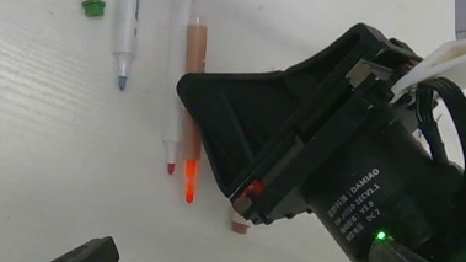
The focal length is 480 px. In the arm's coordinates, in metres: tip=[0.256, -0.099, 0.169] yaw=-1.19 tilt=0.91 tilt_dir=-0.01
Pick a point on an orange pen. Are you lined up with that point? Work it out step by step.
Orange pen: at (197, 28)
Going straight down, the gripper lands at: (138, 207)
Offset right in the picture ≈ 0.037 m
Offset up in the picture ≈ 0.109 m
Picture right, in the arm's axes = (cos(yaw), sin(yaw)) = (cos(-1.19), sin(-1.19)) = (0.372, -0.928)
Picture up, in the arm's axes = (-sin(yaw), cos(yaw)) = (0.928, 0.372)
Move = offset right · picture right + offset up · picture up = 0.037 · (0.372, -0.928) + 0.109 · (0.928, 0.372) = (0.115, 0.006) m
Target = tip + move = (0.256, -0.099) + (0.115, 0.006) = (0.371, -0.093) m
Distance to move = √(0.115² + 0.006²) = 0.115 m
Lined up (within 0.02 m)? 0.115 ≥ 0.02, so no
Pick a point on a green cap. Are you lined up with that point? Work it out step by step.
Green cap: at (92, 7)
Going straight down, the gripper lands at: (138, 207)
Offset right in the picture ≈ -0.025 m
Offset up in the picture ≈ 0.113 m
Picture right, in the arm's axes = (cos(yaw), sin(yaw)) = (cos(-1.19), sin(-1.19)) = (0.372, -0.928)
Picture up, in the arm's axes = (-sin(yaw), cos(yaw)) = (0.928, 0.372)
Move = offset right · picture right + offset up · picture up = -0.025 · (0.372, -0.928) + 0.113 · (0.928, 0.372) = (0.096, 0.065) m
Target = tip + move = (0.256, -0.099) + (0.096, 0.065) = (0.352, -0.034) m
Distance to move = √(0.096² + 0.065²) = 0.116 m
Lined up (within 0.02 m)? 0.116 ≥ 0.02, so no
